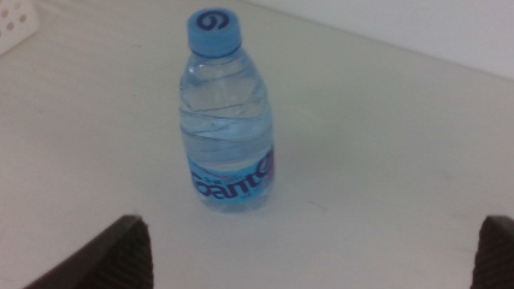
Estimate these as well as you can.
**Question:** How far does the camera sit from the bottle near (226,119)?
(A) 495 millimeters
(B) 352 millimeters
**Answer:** (B)

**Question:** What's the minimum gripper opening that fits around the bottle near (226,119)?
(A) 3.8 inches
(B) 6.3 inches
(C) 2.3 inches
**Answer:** (C)

